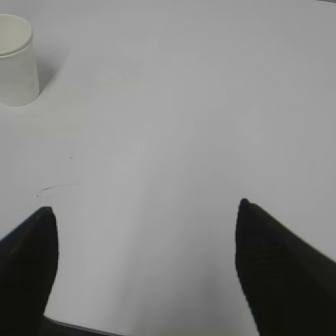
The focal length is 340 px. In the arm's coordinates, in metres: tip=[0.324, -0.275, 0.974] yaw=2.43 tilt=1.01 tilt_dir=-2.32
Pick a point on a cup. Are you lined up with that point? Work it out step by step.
Cup: pixel (5, 59)
Spot straight below the gripper: (132, 322)
Error right in the image ≈ -0.141 m
Error up in the image ≈ 0.252 m
Image right, in the arm's axes = (cos(yaw), sin(yaw)) = (cos(2.43), sin(2.43)) = (-0.757, 0.653)
Image up, in the arm's axes = (-sin(yaw), cos(yaw)) = (-0.653, -0.757)
Move = error right × image right + error up × image up = -0.141 × (-0.757, 0.653) + 0.252 × (-0.653, -0.757) = (-0.058, -0.283) m
Target = tip + move = (0.324, -0.275) + (-0.058, -0.283) = (0.266, -0.558) m
Distance to move = √((-0.058)² + (-0.283)²) = 0.289 m
Lined up (within 0.02 m)? 0.289 ≥ 0.02, so no
